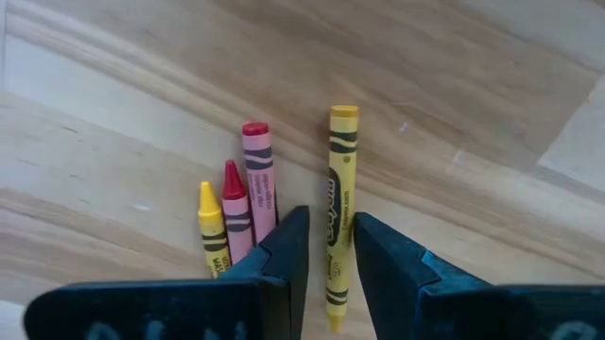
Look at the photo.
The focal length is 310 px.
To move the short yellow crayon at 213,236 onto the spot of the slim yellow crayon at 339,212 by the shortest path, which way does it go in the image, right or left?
right
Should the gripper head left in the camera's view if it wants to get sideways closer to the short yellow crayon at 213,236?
yes
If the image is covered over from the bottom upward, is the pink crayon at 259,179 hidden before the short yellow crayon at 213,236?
no
